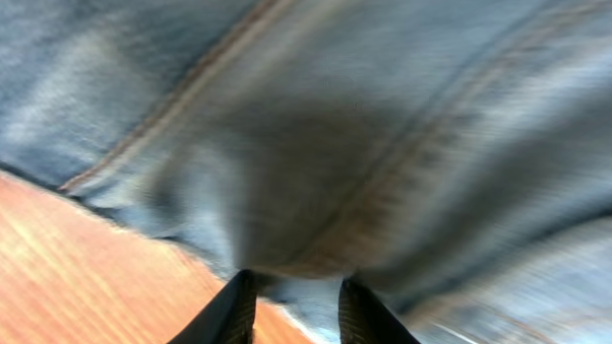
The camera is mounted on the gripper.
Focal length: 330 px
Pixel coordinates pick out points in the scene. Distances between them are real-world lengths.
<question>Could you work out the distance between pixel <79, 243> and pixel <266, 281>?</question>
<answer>0.070 m.</answer>
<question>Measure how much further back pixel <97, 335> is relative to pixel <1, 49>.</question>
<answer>0.053 m.</answer>
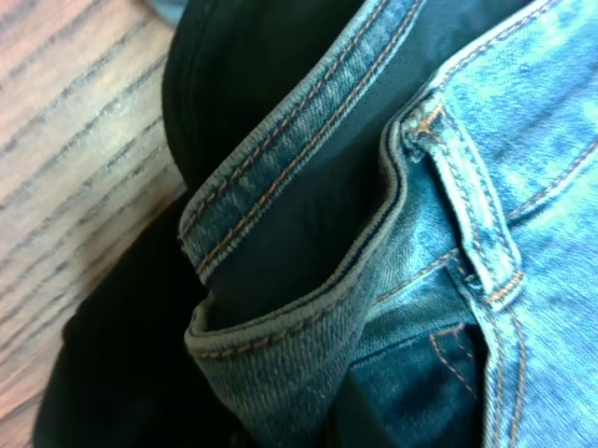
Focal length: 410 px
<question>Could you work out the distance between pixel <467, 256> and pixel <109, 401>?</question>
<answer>0.110 m.</answer>
